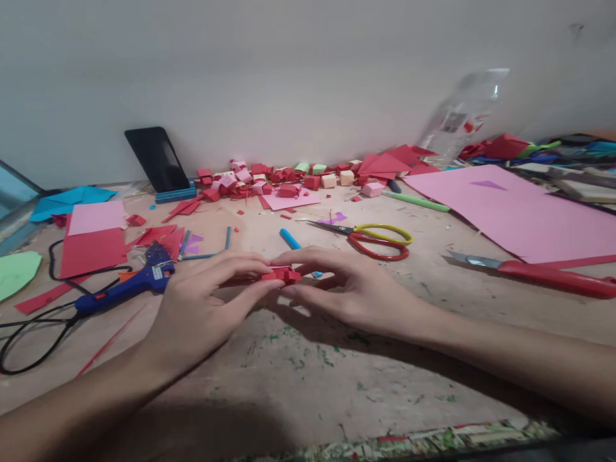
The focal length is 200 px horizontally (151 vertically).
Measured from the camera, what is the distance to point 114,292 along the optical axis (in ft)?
0.66

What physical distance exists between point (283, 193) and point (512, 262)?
360mm

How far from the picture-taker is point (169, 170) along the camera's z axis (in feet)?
1.29

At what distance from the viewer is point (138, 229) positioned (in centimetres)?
32.3

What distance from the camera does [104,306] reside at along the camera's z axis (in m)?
0.20

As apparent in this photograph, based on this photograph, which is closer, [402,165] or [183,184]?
[183,184]

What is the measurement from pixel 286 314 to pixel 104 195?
0.53 metres

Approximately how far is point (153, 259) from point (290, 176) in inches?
14.01

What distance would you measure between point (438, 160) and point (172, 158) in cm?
59.4

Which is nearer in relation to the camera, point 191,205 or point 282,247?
point 282,247

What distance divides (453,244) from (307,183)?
0.29 meters

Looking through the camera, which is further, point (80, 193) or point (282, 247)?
point (80, 193)

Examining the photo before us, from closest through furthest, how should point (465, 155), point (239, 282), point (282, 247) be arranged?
1. point (239, 282)
2. point (282, 247)
3. point (465, 155)

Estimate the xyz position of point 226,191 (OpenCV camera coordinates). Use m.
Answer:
(-0.176, -0.114, 0.412)

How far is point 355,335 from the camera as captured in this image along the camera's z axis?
22.5 cm

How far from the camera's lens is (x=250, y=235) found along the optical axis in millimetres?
334

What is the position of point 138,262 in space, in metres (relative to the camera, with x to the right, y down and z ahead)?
(-0.261, 0.065, 0.268)

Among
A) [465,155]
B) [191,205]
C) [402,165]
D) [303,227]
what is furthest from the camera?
[465,155]

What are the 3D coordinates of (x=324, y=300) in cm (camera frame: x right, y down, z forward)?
(1.2, 8.2, 18.3)

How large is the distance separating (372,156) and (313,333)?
47.6cm

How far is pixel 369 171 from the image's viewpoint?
482 millimetres

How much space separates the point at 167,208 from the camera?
38.5cm

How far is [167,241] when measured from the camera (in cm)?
29.9
